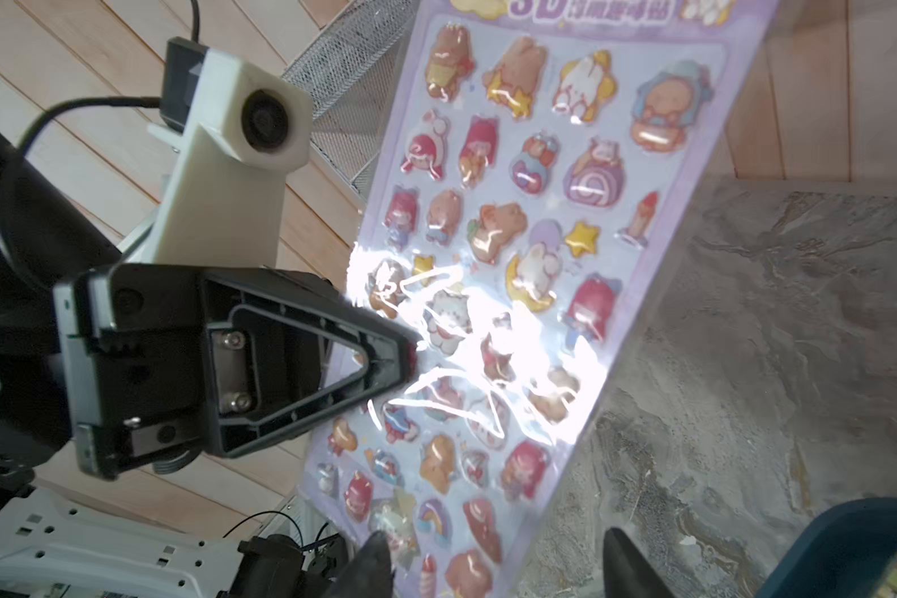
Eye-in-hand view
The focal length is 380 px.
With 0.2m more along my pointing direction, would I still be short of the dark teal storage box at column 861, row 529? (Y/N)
N
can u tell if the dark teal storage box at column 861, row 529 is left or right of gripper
right
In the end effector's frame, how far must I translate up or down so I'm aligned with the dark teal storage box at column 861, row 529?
0.104m down
